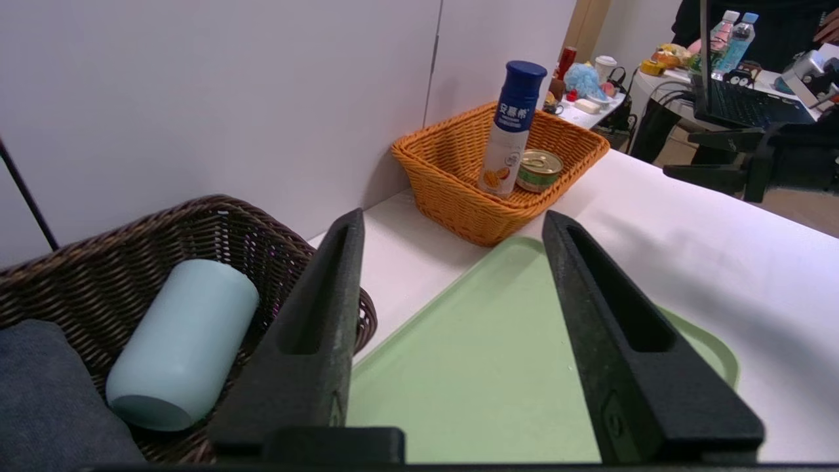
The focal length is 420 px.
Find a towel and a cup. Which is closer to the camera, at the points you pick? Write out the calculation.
Towel: pixel (46, 400), depth ≈ 24.0 cm
Cup: pixel (184, 341), depth ≈ 28.0 cm
Depths: 24.0 < 28.0
Closer: towel
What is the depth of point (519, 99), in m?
0.49
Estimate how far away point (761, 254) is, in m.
0.56
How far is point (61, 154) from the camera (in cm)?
25.9
